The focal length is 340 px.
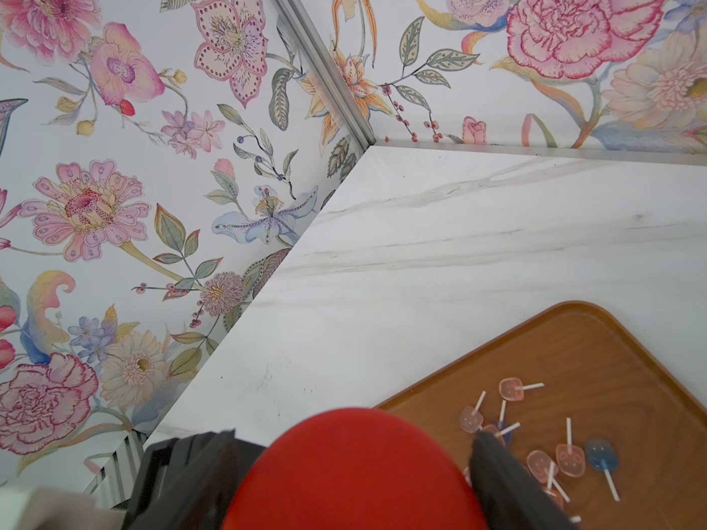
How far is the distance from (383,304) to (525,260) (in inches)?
7.65

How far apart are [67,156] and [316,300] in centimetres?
41.8

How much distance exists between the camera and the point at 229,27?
58.8cm

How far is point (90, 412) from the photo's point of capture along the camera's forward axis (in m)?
0.602

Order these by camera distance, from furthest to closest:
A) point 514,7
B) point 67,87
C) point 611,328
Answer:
point 67,87, point 514,7, point 611,328

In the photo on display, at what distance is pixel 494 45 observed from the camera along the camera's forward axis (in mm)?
450

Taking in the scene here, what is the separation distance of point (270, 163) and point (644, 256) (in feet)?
2.029

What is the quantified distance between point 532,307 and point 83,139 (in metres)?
0.652

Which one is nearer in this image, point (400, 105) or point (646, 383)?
point (646, 383)

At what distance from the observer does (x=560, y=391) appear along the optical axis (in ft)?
1.041

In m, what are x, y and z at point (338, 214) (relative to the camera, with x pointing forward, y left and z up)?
(0.683, 0.030, 0.096)

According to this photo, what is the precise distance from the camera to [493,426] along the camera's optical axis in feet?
1.045

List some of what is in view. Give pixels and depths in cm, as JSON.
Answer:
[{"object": "tray", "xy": [667, 388], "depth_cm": 27.8}, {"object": "red lid", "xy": [353, 502], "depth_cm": 8.0}, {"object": "table", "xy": [510, 235], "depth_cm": 44.3}]

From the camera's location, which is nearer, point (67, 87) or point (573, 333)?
point (573, 333)

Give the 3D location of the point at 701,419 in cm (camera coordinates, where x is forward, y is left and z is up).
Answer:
(25.8, -26.7, -11.0)

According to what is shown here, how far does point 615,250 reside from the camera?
0.365 meters

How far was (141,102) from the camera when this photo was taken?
535 millimetres

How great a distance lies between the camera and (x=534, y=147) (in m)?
0.528
